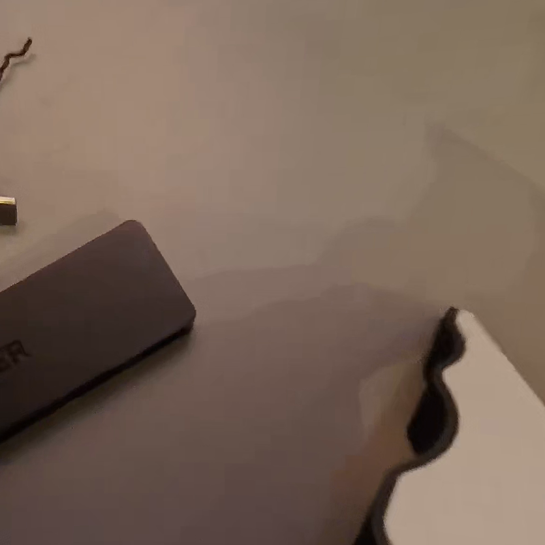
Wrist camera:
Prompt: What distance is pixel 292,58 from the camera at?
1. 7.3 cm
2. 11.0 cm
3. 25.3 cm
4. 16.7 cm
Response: 4. 16.7 cm

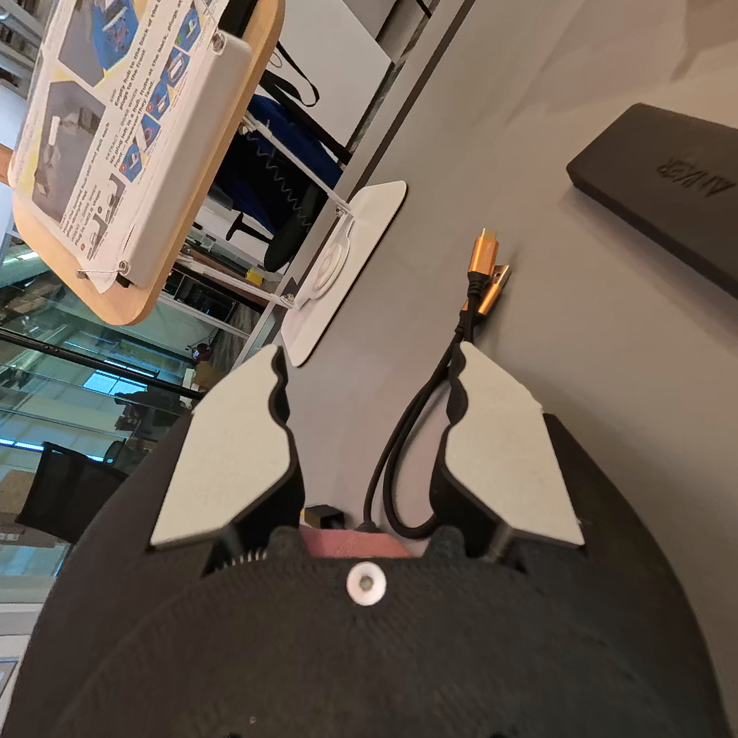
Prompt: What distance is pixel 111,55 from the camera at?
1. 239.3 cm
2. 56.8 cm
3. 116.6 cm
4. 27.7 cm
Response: 4. 27.7 cm

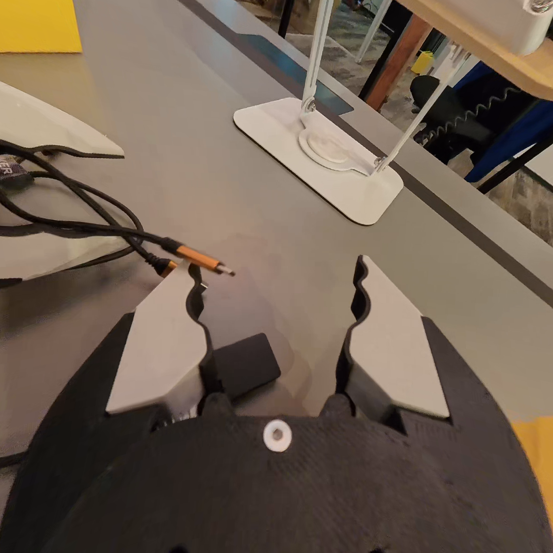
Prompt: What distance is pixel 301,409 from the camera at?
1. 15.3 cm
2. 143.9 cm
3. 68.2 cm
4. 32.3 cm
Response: 1. 15.3 cm

